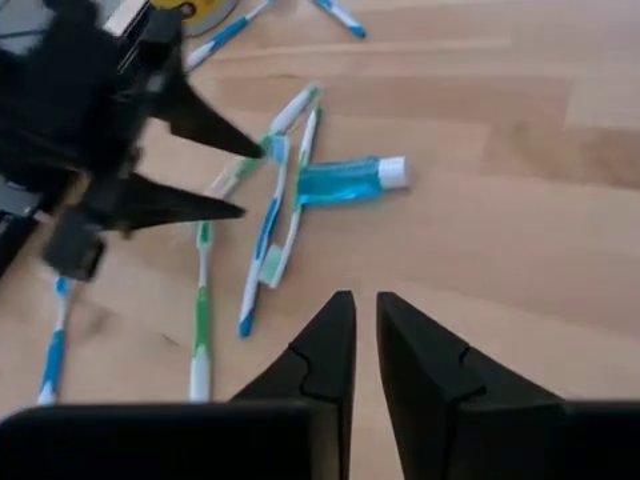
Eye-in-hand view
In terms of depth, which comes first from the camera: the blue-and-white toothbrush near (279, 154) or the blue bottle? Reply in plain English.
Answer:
Of the blue-and-white toothbrush near (279, 154) and the blue bottle, the one in front from the camera's view is the blue bottle.
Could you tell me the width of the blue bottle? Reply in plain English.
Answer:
Measured across, the blue bottle comes to 3.1 centimeters.
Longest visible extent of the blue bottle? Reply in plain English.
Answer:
Lengthwise, the blue bottle comes in at around 9.1 centimeters.
